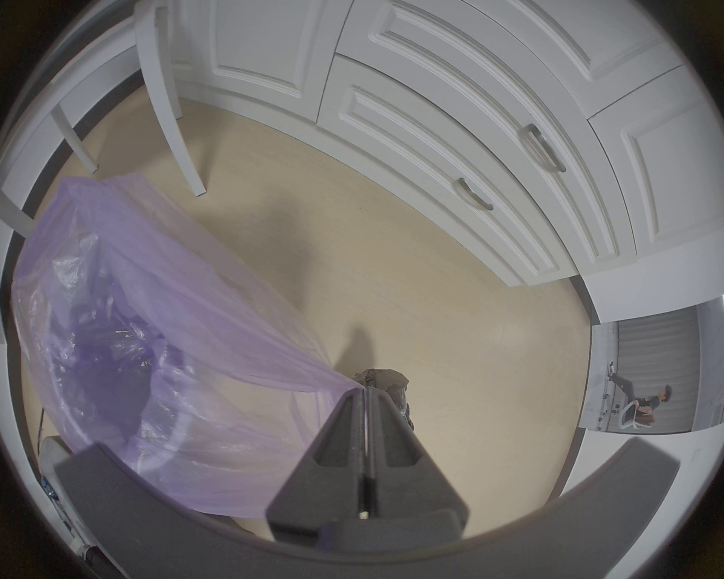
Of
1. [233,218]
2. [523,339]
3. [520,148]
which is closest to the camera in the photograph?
[520,148]

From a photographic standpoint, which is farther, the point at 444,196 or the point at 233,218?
the point at 444,196

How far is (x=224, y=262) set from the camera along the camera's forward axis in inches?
12.99

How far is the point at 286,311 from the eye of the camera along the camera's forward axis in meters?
0.360

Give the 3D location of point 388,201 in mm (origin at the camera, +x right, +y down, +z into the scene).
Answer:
(73, -241, 498)

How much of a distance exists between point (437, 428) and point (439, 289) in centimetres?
36.9

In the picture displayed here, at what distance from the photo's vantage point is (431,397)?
0.434 meters

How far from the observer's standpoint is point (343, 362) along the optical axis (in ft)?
1.249

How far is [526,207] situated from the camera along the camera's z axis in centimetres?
33.4

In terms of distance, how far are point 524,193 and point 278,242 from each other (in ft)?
1.732

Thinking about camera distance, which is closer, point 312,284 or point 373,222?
point 312,284

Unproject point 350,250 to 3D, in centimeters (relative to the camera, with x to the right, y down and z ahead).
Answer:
(-2.6, -9.0, 43.3)

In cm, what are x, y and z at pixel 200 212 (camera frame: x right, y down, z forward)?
(-35.1, -16.8, 33.0)

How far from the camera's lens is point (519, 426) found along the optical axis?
1.822 feet

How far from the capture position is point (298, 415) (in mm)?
310

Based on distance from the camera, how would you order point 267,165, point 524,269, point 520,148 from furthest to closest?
1. point 524,269
2. point 267,165
3. point 520,148

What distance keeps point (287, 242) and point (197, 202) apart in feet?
0.785

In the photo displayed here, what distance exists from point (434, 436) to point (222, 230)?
0.702 metres

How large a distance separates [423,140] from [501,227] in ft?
0.951

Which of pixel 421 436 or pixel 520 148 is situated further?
pixel 421 436

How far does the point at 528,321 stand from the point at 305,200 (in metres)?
0.920

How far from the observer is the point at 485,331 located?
0.543 meters

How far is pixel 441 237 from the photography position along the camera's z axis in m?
0.540
